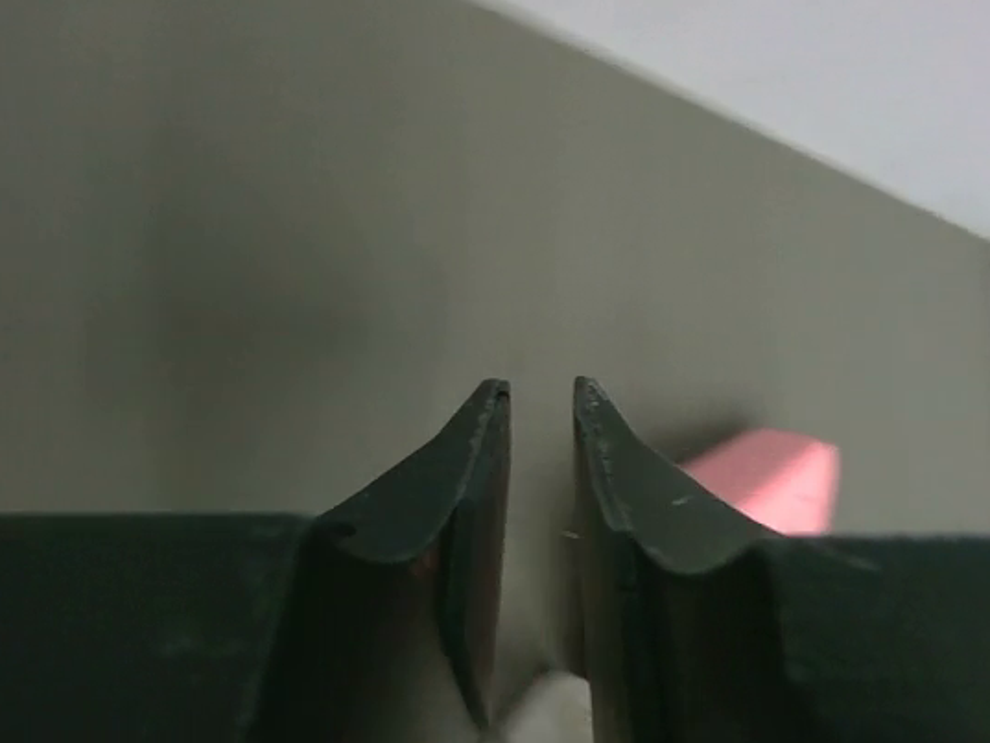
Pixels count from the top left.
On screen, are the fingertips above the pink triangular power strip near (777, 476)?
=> Yes
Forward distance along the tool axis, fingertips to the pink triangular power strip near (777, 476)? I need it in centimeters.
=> 2.6 cm
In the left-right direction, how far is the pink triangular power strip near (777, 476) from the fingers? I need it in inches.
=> Right by 3.0 in
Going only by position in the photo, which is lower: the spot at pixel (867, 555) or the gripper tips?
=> The spot at pixel (867, 555)
